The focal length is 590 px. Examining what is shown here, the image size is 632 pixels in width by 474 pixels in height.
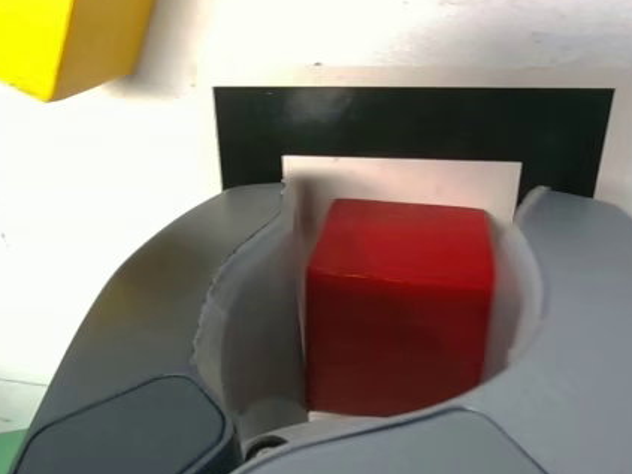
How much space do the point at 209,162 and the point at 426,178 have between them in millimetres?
59

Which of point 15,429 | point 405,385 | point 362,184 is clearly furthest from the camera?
point 15,429

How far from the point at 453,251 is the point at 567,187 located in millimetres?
38

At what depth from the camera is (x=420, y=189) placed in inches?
6.11

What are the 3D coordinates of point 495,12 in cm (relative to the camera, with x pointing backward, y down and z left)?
(-13.5, -5.1, -4.1)

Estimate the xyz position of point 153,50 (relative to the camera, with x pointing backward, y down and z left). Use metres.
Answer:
(-0.152, -0.049, 0.043)

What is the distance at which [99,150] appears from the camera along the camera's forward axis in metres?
0.167

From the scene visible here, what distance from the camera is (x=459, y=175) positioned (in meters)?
0.152

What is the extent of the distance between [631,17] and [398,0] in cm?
5.1

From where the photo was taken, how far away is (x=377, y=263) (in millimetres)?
129

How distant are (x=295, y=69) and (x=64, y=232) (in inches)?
3.59

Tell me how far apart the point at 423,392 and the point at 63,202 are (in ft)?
0.396

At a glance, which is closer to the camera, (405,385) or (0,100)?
(405,385)

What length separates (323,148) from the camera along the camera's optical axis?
0.155 meters

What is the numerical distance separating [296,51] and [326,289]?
0.061 metres

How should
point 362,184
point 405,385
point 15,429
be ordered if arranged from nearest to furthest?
point 405,385 < point 362,184 < point 15,429

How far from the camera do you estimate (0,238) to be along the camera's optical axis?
18.7 cm

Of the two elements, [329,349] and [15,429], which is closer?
[329,349]

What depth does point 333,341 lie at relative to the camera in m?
0.130

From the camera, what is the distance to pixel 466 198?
15.4 centimetres

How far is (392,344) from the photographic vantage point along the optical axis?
12.7 centimetres

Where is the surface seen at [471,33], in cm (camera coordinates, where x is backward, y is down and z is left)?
(-13.7, -4.7, -3.6)

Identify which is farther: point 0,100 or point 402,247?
point 0,100
